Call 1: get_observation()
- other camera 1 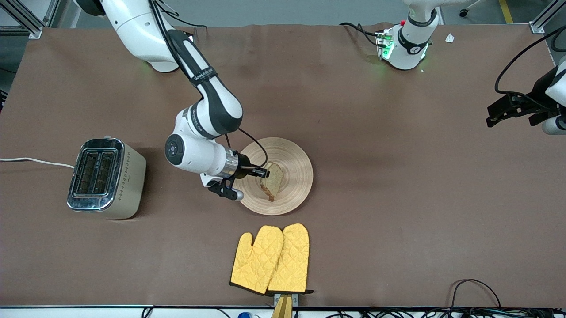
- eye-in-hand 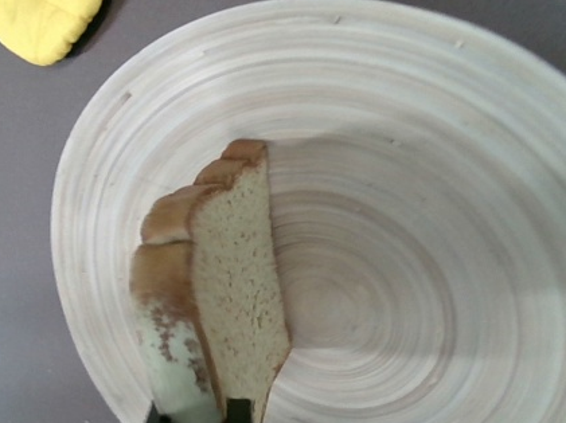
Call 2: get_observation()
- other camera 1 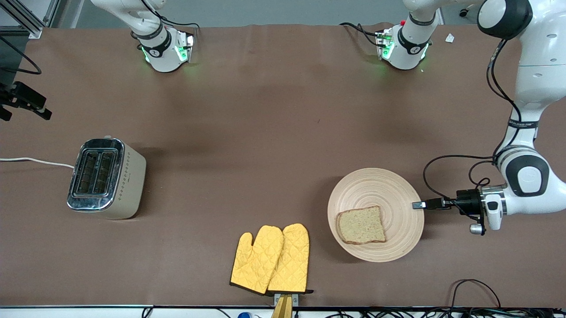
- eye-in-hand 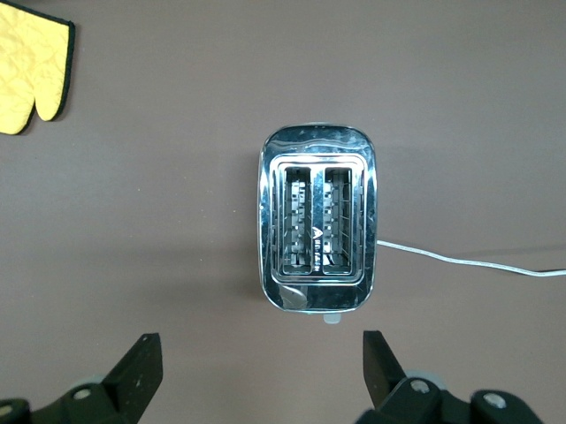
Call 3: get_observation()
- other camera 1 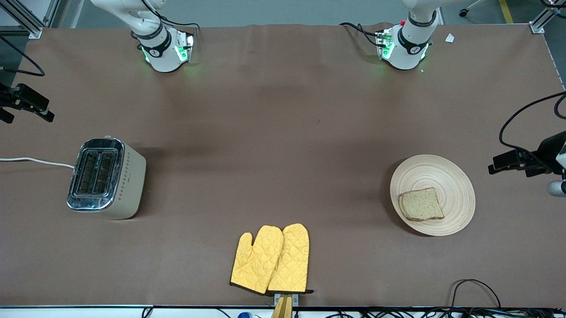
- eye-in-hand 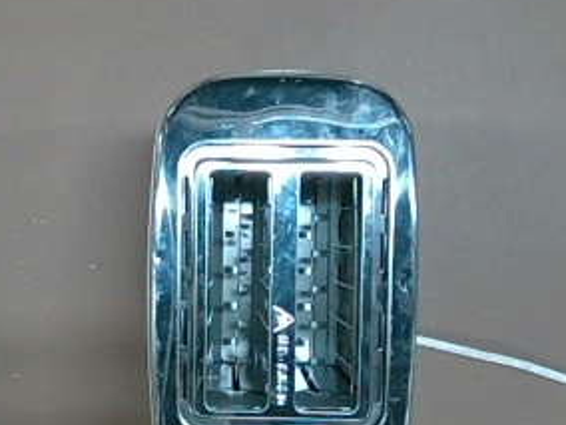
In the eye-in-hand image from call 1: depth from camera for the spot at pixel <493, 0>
~21.1 cm.

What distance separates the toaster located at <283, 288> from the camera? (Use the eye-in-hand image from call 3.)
~44.6 cm.

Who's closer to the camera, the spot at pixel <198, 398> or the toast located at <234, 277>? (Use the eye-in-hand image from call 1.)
The spot at pixel <198, 398>.

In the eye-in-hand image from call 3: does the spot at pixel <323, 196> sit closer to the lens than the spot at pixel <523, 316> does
Yes.

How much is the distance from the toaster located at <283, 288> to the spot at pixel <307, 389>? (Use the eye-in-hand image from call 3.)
~7.7 cm.

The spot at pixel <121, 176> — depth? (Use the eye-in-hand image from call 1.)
~25.8 cm.

